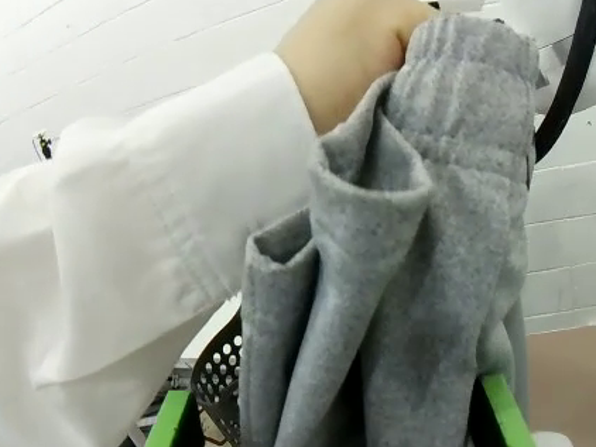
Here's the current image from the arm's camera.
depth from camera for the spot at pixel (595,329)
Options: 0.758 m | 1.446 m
0.758 m
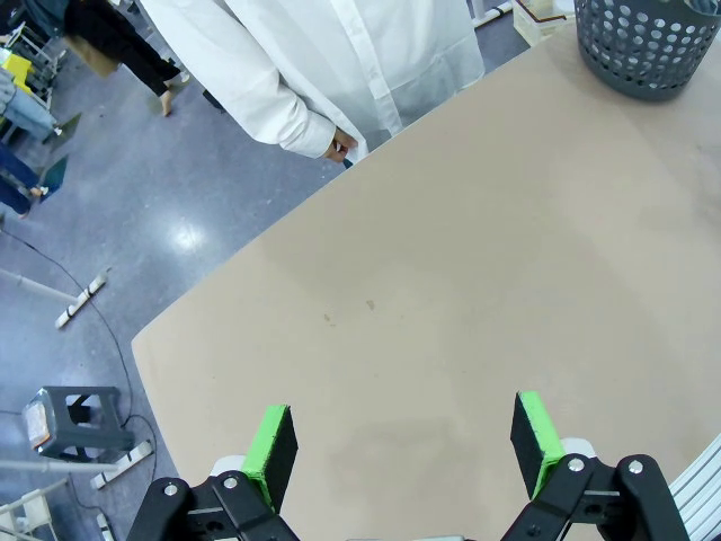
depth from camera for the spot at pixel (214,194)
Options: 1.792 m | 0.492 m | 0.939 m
1.792 m
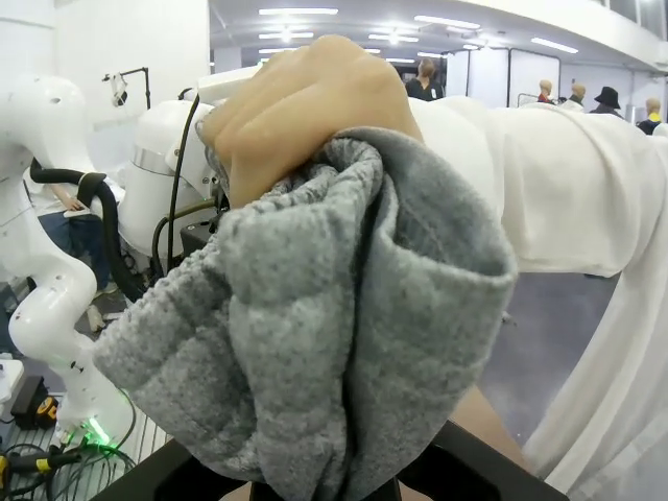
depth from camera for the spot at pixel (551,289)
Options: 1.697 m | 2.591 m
2.591 m
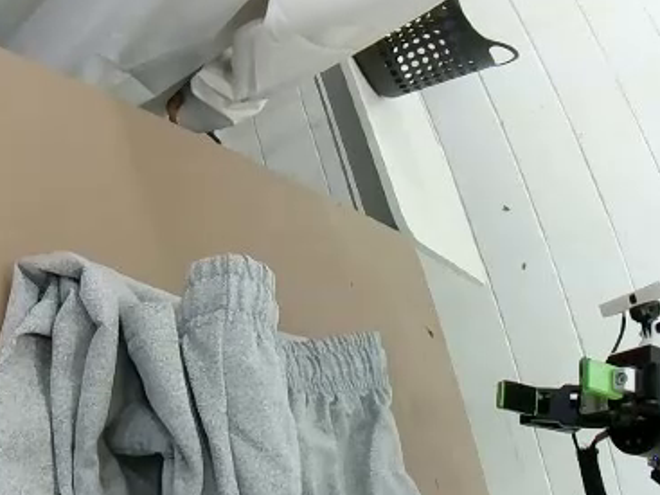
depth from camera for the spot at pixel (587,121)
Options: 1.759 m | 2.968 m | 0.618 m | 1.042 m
1.759 m
